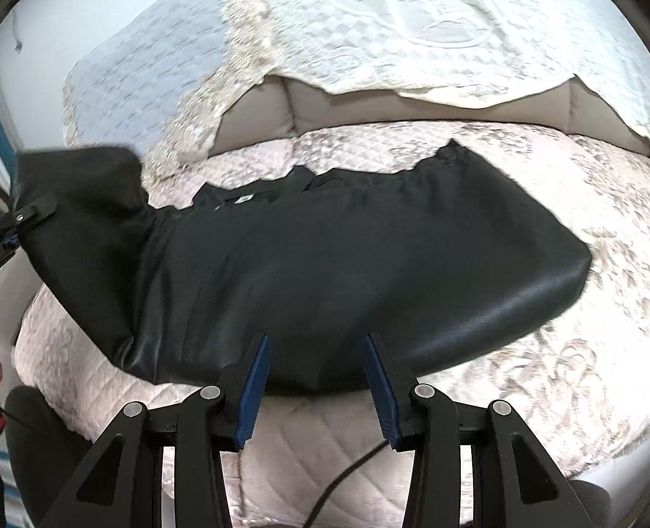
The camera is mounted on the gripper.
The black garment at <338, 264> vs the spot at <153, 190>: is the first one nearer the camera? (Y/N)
Y

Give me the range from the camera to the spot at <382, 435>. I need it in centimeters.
~15.0 centimeters

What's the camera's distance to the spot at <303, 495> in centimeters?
~12.9 centimeters

